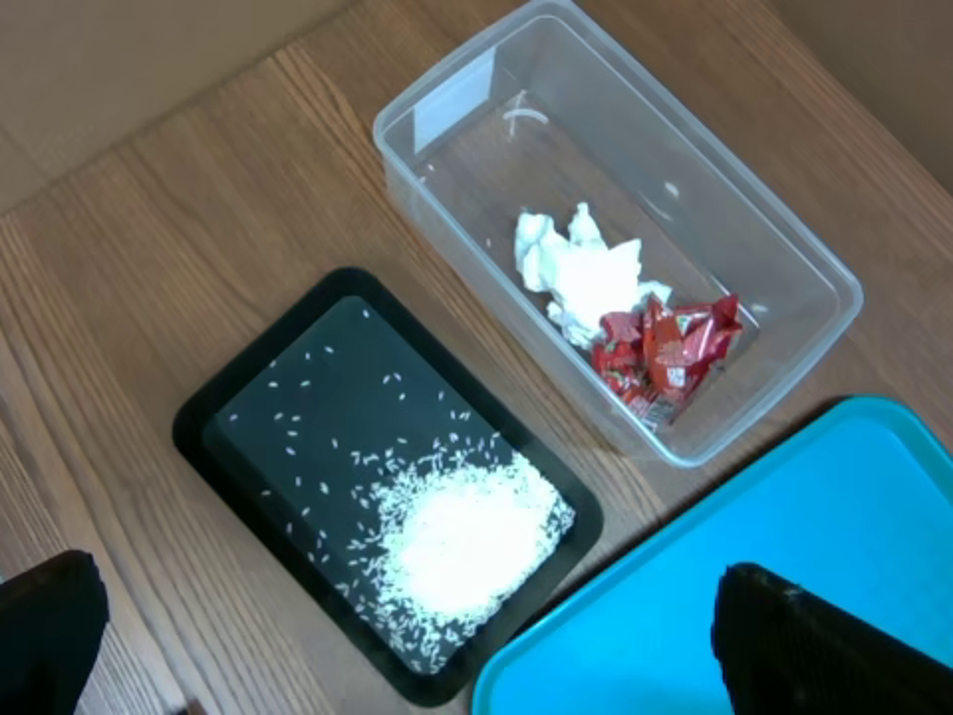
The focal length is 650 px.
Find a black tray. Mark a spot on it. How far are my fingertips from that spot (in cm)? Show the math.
Where the fingertips would meet: at (405, 588), depth ≈ 9.5 cm
Black tray: at (350, 344), depth ≈ 50.5 cm
Ahead = object depth - fingertip depth = 50.5 - 9.5 = 41.0 cm
Right of the fingertips ≈ -4.7 cm
Down from the fingertips ≈ -4.5 cm
Distance = √(ahead² + right² + down²) = √(41.0² + (-4.7)² + (-4.5)²) = 41.5 cm
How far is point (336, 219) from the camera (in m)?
0.531
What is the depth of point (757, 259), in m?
0.474
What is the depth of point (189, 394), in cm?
49.5
